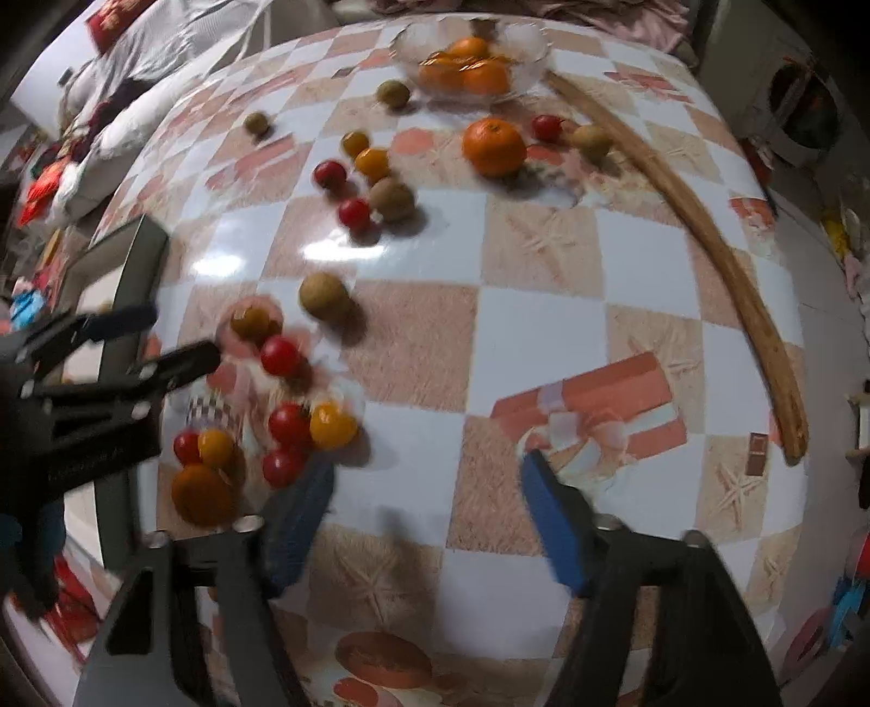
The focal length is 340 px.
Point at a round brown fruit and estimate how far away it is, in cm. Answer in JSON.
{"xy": [394, 94], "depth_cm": 18.5}
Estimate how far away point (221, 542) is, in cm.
6.6
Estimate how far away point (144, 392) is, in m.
0.093
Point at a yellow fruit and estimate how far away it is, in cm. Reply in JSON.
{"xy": [333, 428], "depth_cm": 14.0}
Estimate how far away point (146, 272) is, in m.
0.194
